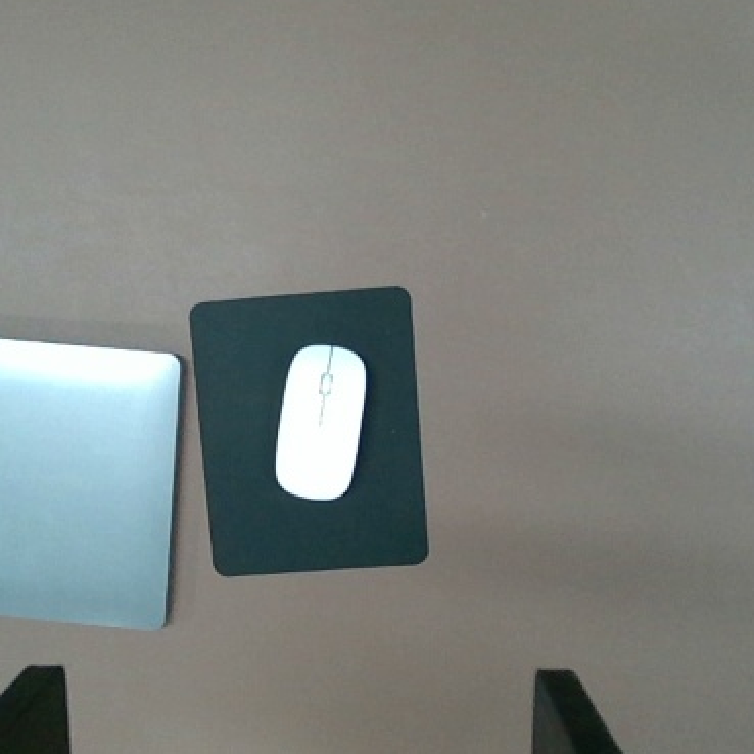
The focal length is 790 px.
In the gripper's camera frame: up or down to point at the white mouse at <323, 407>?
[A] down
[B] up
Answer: B
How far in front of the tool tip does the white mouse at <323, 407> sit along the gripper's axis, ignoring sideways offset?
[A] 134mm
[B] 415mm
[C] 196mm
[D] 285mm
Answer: B
